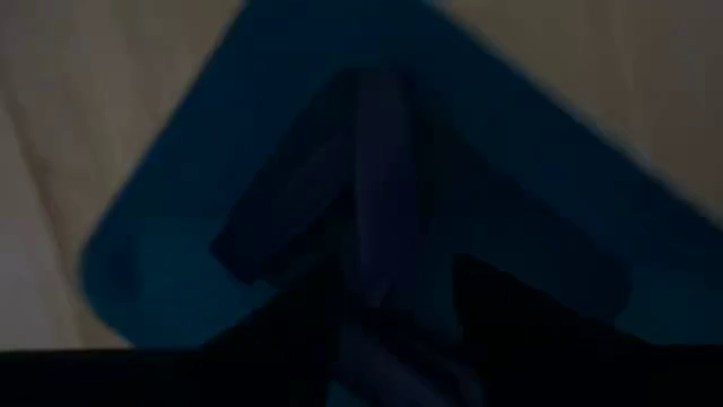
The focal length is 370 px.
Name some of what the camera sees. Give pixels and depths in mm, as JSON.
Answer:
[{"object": "dark purple block", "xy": [380, 185], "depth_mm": 125}]

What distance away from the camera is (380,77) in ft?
0.455

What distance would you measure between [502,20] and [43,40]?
0.205 m

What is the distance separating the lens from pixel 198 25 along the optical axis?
0.526ft

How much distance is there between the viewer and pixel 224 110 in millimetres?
164

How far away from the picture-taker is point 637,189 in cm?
15.5

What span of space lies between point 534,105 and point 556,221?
51 mm

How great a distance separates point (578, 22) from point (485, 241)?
3.89 inches

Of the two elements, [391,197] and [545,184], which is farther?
[545,184]

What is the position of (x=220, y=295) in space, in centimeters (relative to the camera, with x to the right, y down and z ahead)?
(-6.8, 4.2, 17.3)

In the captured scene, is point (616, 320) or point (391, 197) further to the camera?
point (616, 320)

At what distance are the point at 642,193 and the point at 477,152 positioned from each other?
7.2cm

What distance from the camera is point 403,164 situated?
0.128 m

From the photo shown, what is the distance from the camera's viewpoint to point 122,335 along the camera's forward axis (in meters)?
0.177

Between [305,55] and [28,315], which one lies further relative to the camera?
[28,315]

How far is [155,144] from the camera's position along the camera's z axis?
0.547 ft

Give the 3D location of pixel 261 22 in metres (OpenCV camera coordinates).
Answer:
(-0.045, -0.081, 0.158)

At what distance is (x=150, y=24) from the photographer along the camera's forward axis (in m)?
0.162
